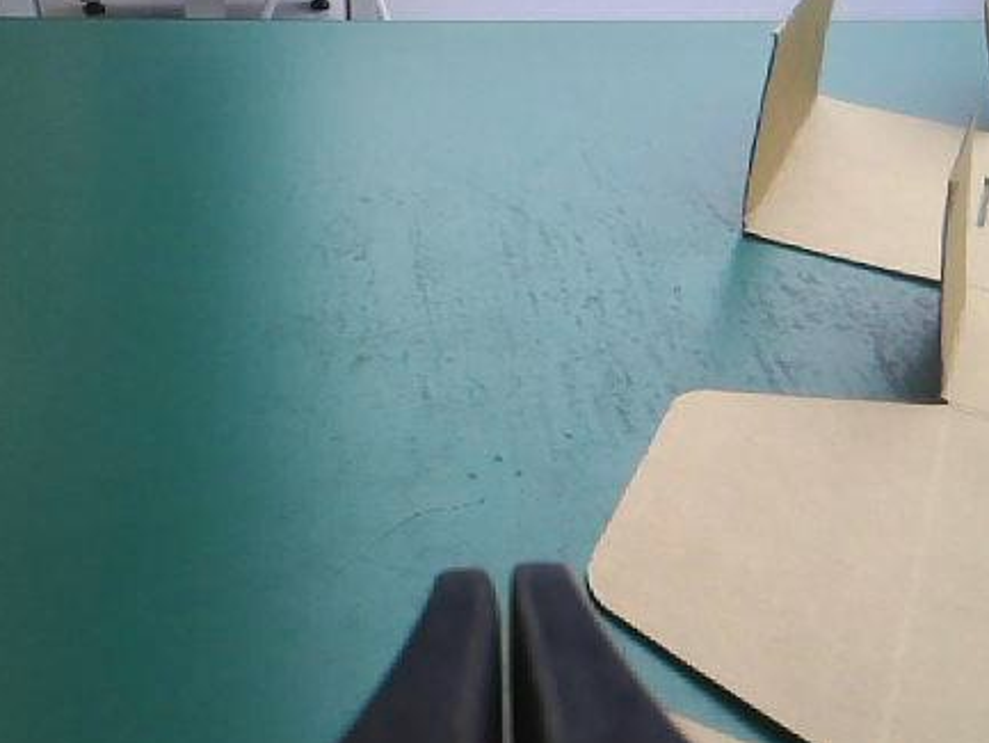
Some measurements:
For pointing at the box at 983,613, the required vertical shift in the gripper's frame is down.
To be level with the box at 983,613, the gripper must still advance 21.0 centimetres.
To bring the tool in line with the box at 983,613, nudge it right.
